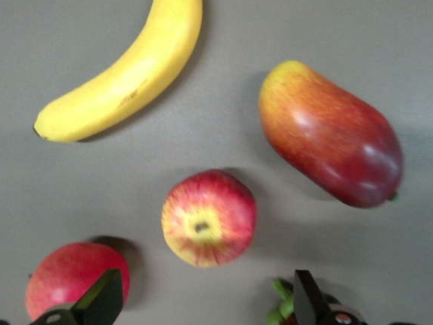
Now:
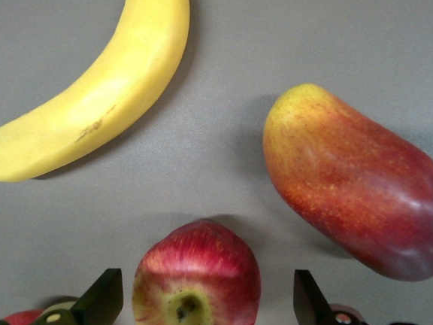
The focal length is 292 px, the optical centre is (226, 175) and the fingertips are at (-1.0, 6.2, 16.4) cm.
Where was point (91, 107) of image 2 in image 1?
[129, 80]
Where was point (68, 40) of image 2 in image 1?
[106, 30]
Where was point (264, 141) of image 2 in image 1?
[259, 104]
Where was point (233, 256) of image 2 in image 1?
[236, 188]
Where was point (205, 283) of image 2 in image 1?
[215, 205]
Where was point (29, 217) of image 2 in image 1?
[76, 173]
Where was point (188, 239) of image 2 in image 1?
[202, 176]
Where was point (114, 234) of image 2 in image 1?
[143, 184]
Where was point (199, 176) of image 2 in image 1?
[210, 137]
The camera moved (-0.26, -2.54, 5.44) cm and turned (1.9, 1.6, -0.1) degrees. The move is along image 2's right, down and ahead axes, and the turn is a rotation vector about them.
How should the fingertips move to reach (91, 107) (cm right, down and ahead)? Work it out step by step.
In image 1: (129, 80)
Lens distortion: small
Corrected for the turn = (129, 80) rotated by (-1.9, -1.6, 0.1) degrees = (121, 90)
Shift in x = 121 - 91 = 30 px
Pixels from centre = 121 - 226 = -105 px
Depth = (focal length · move right - pixels from centre · move ahead) / shift = (292 · (-0.26) - (-105) · 5.44) / 30 = (-75.92 - (-571.2)) / 30 = 495.28 / 30 = 16.5 cm
Right of the camera = (x - centre x) · depth / focal length = (91 - 226) · 16.5 / 292 = -7.6 cm
Down from the camera = (y - centre y) · depth / focal length = (107 - 175) · 16.5 / 292 = -3.8 cm
Offset = (right, down, depth) - fingertips = (-7.6, -3.8, 16.5) - (-1.0, 6.2, 16.4) = (-6.6, -10.0, 0.1) cm
Would closing now pinch that exact spot? no
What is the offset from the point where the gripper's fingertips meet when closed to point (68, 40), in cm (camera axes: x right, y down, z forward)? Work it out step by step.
In image 1: (106, 30)
Lens distortion: small
Corrected for the turn = (106, 30) rotated by (-1.9, -1.6, 0.1) degrees = (99, 40)
Shift in x = 99 - 68 = 31 px
Pixels from centre = 99 - 226 = -127 px
Depth = (focal length · move right - pixels from centre · move ahead) / shift = (292 · (-0.26) - (-127) · 5.44) / 31 = (-75.92 - (-690.88)) / 31 = 614.96 / 31 = 19.8 cm
Right of the camera ≈ -10.9 cm
Down from the camera ≈ -9.3 cm
Offset = (right, down, depth) - fingertips = (-10.9, -9.3, 19.8) - (-1.0, 6.2, 16.4) = (-9.9, -15.5, 3.4) cm
Would closing now pinch that exact spot? no
